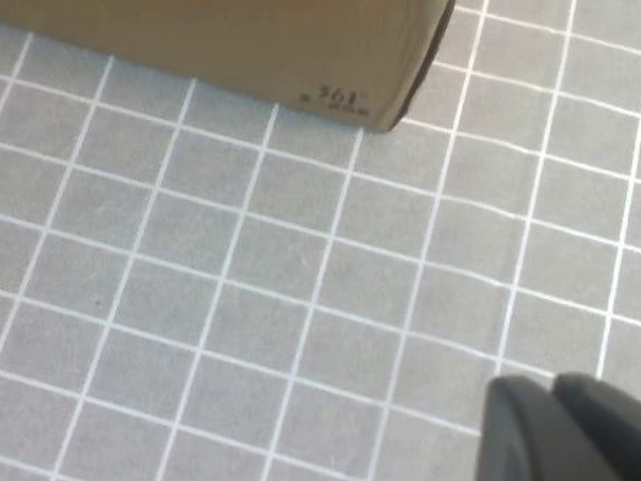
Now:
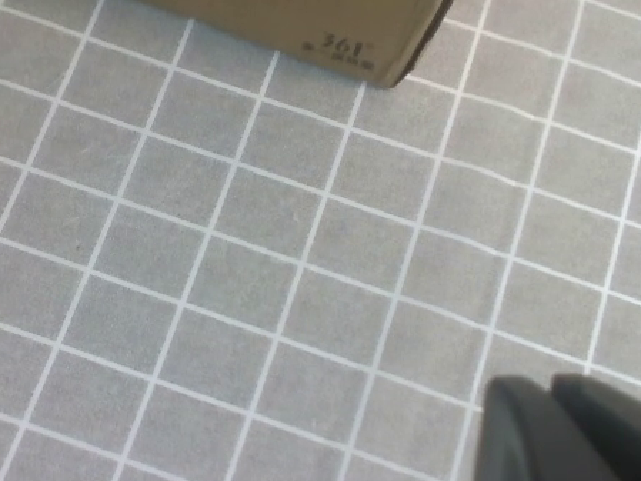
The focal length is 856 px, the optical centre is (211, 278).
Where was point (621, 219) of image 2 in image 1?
[620, 244]
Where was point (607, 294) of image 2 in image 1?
[611, 318]
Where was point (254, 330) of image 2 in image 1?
[270, 372]
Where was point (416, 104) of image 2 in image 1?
[412, 146]
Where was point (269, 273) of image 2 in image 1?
[281, 316]
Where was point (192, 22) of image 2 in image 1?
[194, 81]
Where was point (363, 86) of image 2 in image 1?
[360, 131]
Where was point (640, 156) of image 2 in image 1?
[634, 181]
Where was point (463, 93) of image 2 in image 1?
[457, 132]
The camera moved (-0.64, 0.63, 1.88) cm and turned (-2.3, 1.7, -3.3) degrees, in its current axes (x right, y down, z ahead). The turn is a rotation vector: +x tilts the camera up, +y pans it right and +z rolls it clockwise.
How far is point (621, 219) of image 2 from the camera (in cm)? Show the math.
In image 1: (620, 244)
Lens distortion: small
With the camera's turn undone = (620, 244) rotated by (2.3, -1.7, 3.3) degrees = (592, 233)
Parallax in x = 592 - 621 = -29 px
Pixels from centre = 592 - 211 = 381 px
Depth = (focal length × move right - pixels from centre × move ahead) / parallax = (856 × (-0.64) - 381 × 1.88) / (-29) = (-547.84 - 716.28) / (-29) = -1264.12 / (-29) = 43.6 cm
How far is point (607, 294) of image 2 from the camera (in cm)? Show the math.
In image 1: (611, 318)
Lens distortion: small
With the camera's turn undone = (611, 318) rotated by (2.3, -1.7, 3.3) degrees = (578, 305)
Parallax in x = 578 - 607 = -29 px
Pixels from centre = 578 - 211 = 367 px
Depth = (focal length × move right - pixels from centre × move ahead) / parallax = (856 × (-0.64) - 367 × 1.88) / (-29) = (-547.84 - 689.96) / (-29) = -1237.8 / (-29) = 42.7 cm
